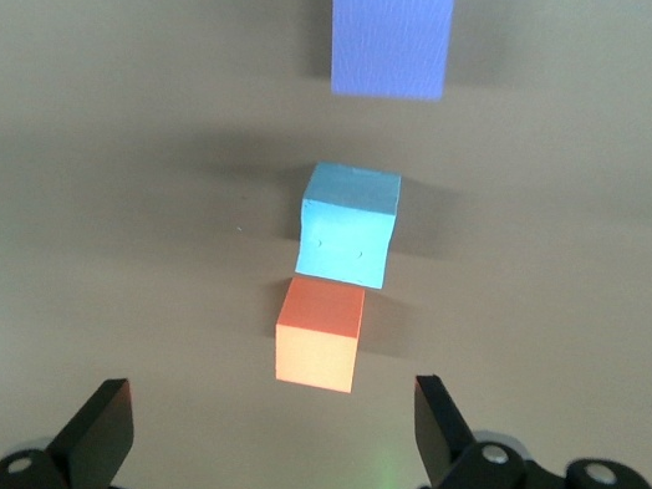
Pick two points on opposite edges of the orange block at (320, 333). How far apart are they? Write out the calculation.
Actual size ≈ 6.3 cm
Endpoints: (276, 327), (357, 339)
Size in the image = sqrt((357 - 276)^2 + (339 - 327)^2) = 82 px
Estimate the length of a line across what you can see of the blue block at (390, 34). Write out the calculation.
Actual size ≈ 5.9 cm
Endpoints: (332, 33), (448, 36)
Size in the image = sqrt((448 - 332)^2 + (36 - 33)^2) = 116 px
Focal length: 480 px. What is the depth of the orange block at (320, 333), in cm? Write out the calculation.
Distance = focal length * actual size / size in the image = 480 * 6.3 / 82 = 36.9 cm
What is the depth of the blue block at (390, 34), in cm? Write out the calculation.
Distance = focal length * actual size / size in the image = 480 * 5.9 / 116 = 24.4 cm
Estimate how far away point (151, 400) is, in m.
0.552
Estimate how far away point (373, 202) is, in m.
0.320
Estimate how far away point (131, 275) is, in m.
0.461
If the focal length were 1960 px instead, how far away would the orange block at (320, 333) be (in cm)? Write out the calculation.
Distance = focal length * actual size / size in the image = 1960 * 6.3 / 82 = 150.6 cm
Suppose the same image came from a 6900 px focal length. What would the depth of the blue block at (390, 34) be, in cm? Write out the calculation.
Distance = focal length * actual size / size in the image = 6900 * 5.9 / 116 = 350.9 cm
